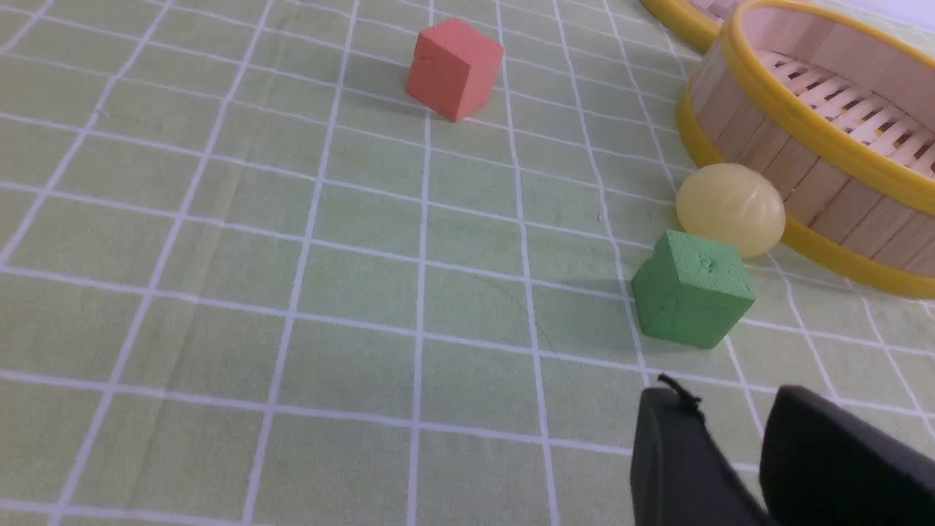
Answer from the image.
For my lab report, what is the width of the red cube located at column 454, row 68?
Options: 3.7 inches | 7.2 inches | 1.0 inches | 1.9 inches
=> 1.9 inches
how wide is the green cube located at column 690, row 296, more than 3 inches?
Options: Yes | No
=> No
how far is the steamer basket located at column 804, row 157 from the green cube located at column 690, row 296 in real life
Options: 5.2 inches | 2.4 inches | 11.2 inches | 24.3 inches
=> 5.2 inches
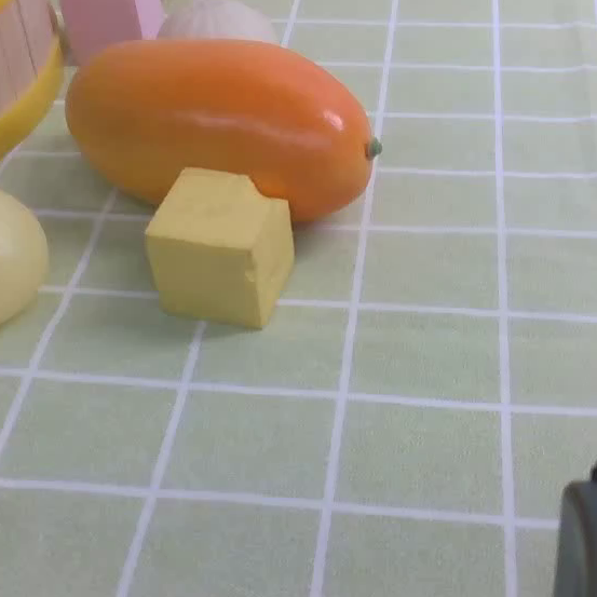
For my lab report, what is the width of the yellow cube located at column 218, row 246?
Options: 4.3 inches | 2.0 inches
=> 2.0 inches
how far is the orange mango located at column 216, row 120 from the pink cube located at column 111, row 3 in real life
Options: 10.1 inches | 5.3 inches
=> 5.3 inches
